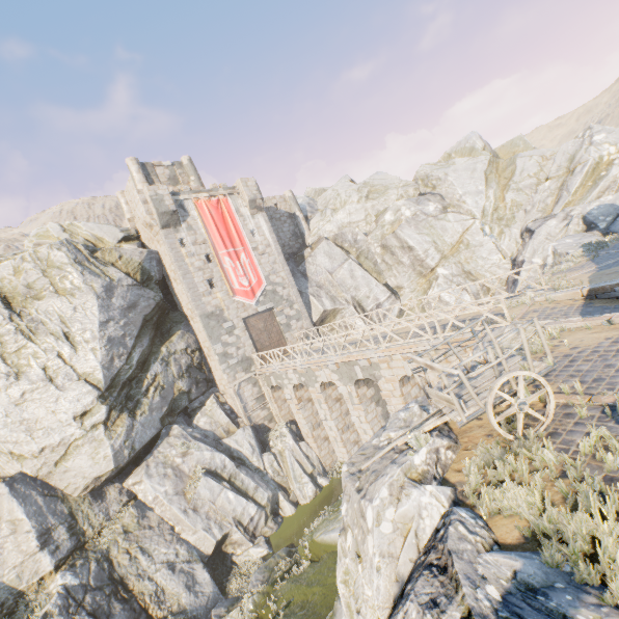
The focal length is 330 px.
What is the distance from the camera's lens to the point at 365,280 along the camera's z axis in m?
31.7

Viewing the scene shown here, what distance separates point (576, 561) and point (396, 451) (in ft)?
10.1

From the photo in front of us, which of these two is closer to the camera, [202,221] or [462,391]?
[462,391]

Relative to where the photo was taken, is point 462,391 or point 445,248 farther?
point 445,248

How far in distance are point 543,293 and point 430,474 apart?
1153 cm

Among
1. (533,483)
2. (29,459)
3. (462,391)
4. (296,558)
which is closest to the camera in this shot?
(533,483)

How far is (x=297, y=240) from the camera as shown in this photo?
113ft

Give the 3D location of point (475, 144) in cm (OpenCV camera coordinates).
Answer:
(1626, -1616, 3238)

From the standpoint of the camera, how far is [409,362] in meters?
7.01

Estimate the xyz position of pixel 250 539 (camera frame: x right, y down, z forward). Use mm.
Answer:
(-3293, 12949, 18682)

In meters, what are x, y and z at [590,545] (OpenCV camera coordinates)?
(3.05, 2.56, 3.52)

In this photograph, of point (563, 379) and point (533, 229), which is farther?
point (533, 229)

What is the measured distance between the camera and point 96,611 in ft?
46.8

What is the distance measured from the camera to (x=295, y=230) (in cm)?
3449

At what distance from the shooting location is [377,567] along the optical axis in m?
4.31

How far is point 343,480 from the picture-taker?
624 cm

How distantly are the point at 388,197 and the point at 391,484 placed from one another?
33.6 meters

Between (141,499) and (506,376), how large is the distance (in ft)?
67.4

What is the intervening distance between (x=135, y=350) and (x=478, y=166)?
3283cm

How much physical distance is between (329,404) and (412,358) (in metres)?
14.4

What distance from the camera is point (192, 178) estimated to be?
30.9m

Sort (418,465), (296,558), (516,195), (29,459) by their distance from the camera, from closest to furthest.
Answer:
(418,465) → (296,558) → (29,459) → (516,195)

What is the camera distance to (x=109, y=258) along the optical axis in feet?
76.7
